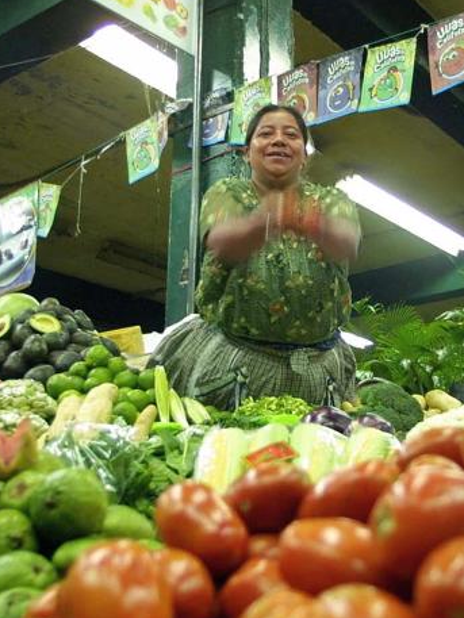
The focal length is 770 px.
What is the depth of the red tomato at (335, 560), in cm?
101.1
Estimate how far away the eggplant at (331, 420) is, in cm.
307.4
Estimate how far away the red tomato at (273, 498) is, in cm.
129.6
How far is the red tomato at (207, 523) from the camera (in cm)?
118.7
